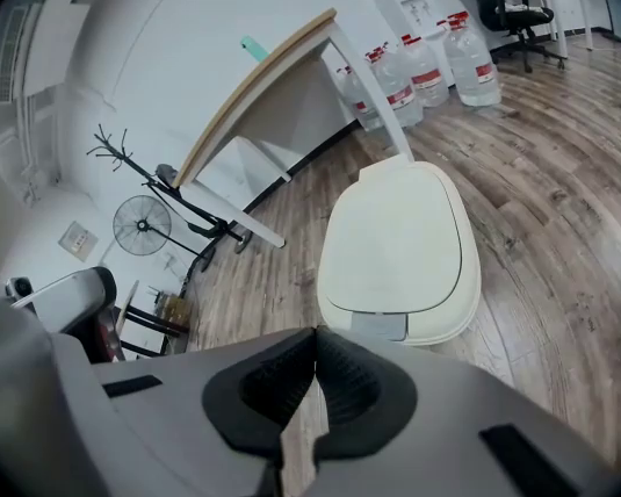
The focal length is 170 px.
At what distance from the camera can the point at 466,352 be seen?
0.384 meters

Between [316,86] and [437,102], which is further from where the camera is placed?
[316,86]

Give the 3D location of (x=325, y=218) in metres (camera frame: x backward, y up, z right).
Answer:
(-1.131, 0.191, 0.098)

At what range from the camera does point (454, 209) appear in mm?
196

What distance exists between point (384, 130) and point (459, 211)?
1.467 metres

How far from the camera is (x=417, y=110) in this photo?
956mm

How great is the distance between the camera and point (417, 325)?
0.168 meters

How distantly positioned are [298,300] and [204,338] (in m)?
1.234

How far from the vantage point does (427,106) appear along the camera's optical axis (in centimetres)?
101.1

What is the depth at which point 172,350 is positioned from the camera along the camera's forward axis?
6.529 ft

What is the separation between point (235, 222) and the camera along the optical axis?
245.3 cm

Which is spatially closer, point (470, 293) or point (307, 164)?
point (470, 293)

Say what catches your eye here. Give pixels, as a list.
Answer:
- coat stand (143, 173)
- wooden-topped table (275, 74)
- bin (403, 252)

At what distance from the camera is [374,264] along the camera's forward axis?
0.235 meters

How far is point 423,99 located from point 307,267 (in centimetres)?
155.4

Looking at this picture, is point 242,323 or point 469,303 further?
point 242,323

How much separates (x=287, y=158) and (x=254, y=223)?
3.568ft

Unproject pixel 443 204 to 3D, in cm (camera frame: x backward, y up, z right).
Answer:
(-20.7, 5.9, 18.5)
